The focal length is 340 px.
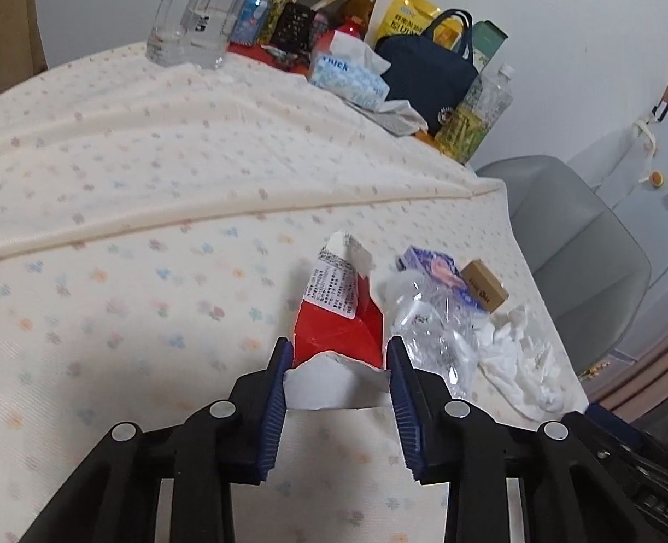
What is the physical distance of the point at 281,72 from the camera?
1.552 ft

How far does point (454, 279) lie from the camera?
257mm

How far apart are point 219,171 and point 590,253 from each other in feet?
2.274

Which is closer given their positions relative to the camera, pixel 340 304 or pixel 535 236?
pixel 340 304

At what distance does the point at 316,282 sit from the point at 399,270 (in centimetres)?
12.6

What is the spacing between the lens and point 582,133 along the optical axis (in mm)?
906

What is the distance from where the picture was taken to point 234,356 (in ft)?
0.511

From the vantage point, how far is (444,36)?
2.112ft

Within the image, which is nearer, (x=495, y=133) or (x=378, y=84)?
(x=378, y=84)

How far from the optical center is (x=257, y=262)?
0.204 meters

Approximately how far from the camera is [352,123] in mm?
427

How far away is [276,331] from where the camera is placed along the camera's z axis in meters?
0.177

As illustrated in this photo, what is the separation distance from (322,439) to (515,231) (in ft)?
2.208

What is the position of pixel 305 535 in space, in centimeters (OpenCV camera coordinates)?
(-1.2, 11.2, 11.0)

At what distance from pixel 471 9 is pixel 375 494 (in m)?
1.120

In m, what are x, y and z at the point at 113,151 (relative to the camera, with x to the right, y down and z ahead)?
(-0.165, -0.088, 0.200)

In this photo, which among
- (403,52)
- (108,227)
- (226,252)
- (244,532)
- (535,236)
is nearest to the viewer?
(244,532)

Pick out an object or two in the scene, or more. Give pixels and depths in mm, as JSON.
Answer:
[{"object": "tablecloth", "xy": [118, 217], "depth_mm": 162}]
